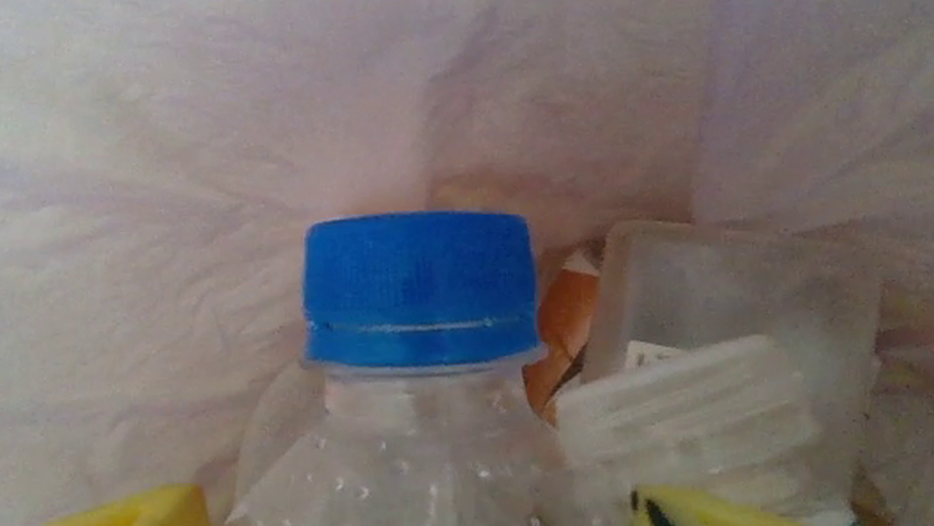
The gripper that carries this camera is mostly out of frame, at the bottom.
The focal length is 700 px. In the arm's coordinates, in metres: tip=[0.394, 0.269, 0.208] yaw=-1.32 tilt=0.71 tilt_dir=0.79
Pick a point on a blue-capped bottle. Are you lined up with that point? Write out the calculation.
Blue-capped bottle: pixel (418, 363)
Where the gripper would land if lowered vertically: (416, 521)
Error right in the picture ≈ 0.004 m
Error up in the picture ≈ 0.022 m
Picture right, in the arm's axes = (cos(yaw), sin(yaw)) = (cos(-1.32), sin(-1.32)) = (0.248, -0.969)
Picture up, in the arm's axes = (-sin(yaw), cos(yaw)) = (0.969, 0.248)
Move = error right × picture right + error up × picture up = 0.004 × (0.248, -0.969) + 0.022 × (0.969, 0.248) = (0.022, 0.002) m
Goal = tip + move = (0.394, 0.269) + (0.022, 0.002) = (0.416, 0.271) m
Length of the move = √(0.022² + 0.002²) = 0.022 m
Lined up (within 0.02 m)? 0.022 ≥ 0.02, so no
